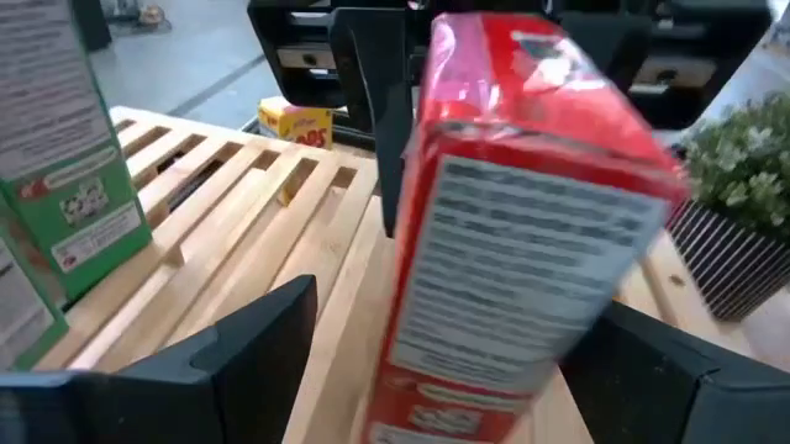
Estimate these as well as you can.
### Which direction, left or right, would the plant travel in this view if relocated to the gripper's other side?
left

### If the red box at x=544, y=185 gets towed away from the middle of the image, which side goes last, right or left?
left

